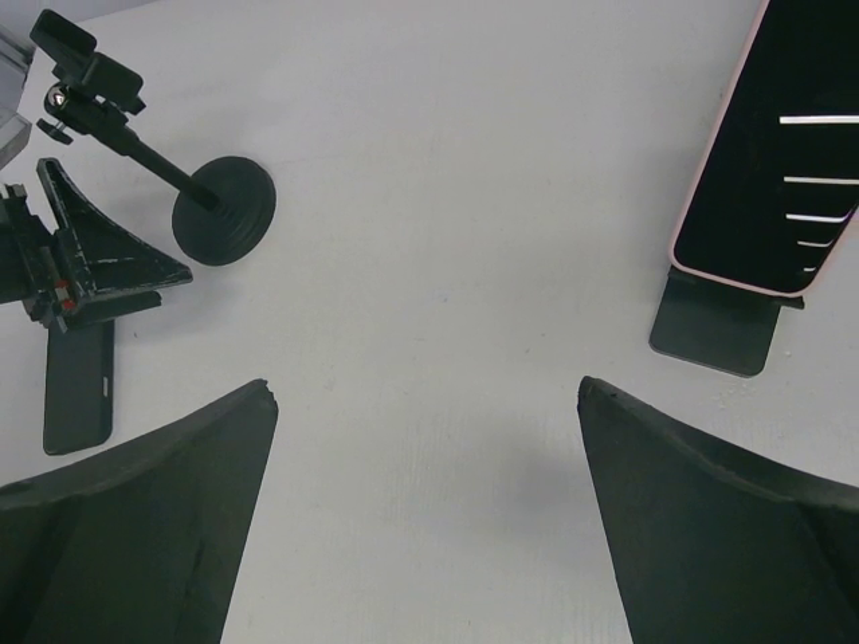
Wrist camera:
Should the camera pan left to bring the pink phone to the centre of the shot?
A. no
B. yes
A
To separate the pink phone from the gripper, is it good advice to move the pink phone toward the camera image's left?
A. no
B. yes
A
